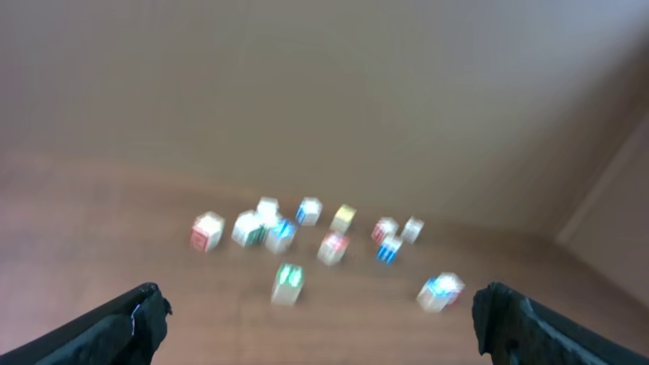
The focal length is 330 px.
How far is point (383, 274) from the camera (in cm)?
53.7
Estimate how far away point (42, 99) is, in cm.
49.9
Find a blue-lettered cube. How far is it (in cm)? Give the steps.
Pixel: (390, 244)
Opposite edges: (383, 261), (393, 237)
Size in pixels = sqrt((393 - 383)^2 + (261 - 237)^2) = 26 px
Physical size ≈ 4.6 cm
Depth = focal length * physical size / size in pixels = 330 * 4.6 / 26 = 58.4 cm
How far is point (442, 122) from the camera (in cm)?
69.2
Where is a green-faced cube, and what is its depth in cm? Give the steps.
Pixel: (289, 279)
Opposite edges: (283, 304), (293, 265)
Size in pixels = sqrt((293 - 283)^2 + (304 - 265)^2) = 40 px
Physical size ≈ 5.0 cm
Depth = focal length * physical size / size in pixels = 330 * 5.0 / 40 = 41.2 cm
